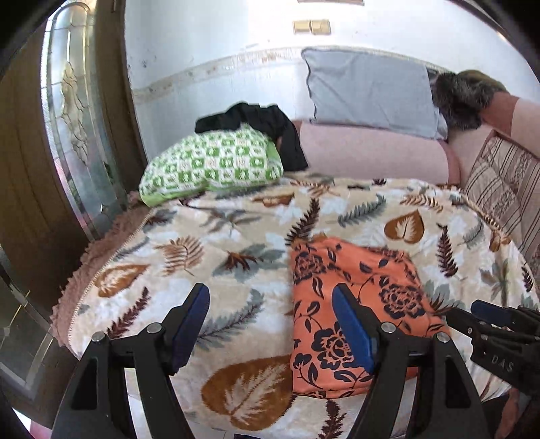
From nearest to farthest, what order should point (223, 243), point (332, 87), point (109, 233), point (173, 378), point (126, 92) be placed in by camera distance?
point (173, 378) → point (223, 243) → point (109, 233) → point (332, 87) → point (126, 92)

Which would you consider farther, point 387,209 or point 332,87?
point 332,87

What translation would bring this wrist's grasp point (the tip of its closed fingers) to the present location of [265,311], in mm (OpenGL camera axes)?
(-6, -98, -201)

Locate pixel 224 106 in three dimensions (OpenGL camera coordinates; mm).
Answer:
(-230, 650, -913)

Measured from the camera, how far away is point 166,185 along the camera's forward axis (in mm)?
615

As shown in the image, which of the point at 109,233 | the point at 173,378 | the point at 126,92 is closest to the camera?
the point at 173,378

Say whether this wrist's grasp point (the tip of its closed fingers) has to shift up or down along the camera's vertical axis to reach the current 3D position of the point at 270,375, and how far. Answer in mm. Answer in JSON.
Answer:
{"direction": "down", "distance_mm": 164}

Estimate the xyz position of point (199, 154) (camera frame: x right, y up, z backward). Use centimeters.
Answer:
(-22.6, 25.2, -61.5)

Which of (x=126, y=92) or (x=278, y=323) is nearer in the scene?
(x=278, y=323)

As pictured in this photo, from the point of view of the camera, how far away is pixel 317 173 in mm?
716

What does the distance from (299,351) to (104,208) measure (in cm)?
113.7

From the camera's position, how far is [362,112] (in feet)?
2.218

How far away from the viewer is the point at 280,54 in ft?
2.301

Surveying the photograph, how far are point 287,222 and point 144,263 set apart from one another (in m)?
0.386

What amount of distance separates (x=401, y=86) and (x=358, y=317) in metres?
0.977

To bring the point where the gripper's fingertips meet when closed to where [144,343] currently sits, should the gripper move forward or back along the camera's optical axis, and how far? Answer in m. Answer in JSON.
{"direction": "back", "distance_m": 0.069}

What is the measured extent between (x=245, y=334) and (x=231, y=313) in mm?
49

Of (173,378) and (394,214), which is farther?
(394,214)

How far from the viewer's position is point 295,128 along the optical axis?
0.723 m

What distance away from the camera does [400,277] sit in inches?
11.36

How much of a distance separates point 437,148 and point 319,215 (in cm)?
64.3

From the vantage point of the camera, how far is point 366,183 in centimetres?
66.9

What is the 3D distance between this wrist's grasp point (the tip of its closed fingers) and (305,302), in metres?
0.161

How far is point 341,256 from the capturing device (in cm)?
35.2

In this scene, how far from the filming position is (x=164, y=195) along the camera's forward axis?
641 millimetres

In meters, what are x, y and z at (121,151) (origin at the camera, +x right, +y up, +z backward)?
(-0.841, 0.462, -0.895)

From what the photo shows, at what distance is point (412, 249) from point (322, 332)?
1.139ft
